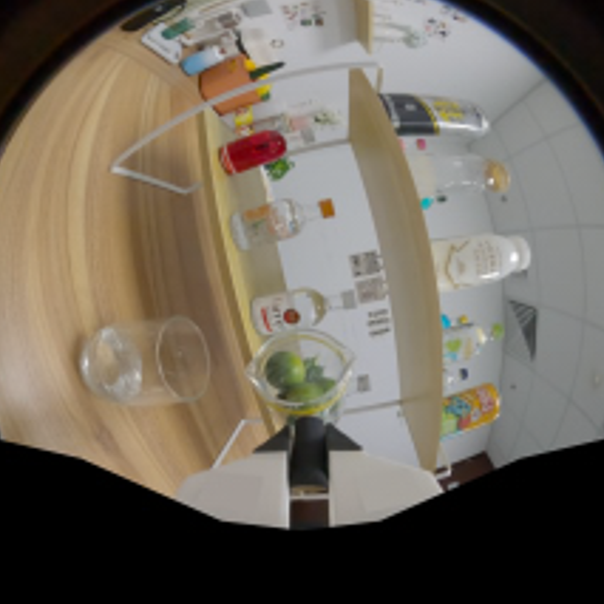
farther from lens, the surface at (389, 392) or the surface at (262, 134): the surface at (389, 392)
camera proximity the surface at (361, 188) vs the surface at (310, 137): the surface at (310, 137)
closest to lens, the surface at (262, 310) or the surface at (384, 381): the surface at (262, 310)
estimated 3D distance, the surface at (225, 233) to the surface at (389, 392): 225.9cm
camera range to the surface at (225, 233): 20.7cm
3D distance between the surface at (262, 134) and the surface at (310, 137): 4.9cm
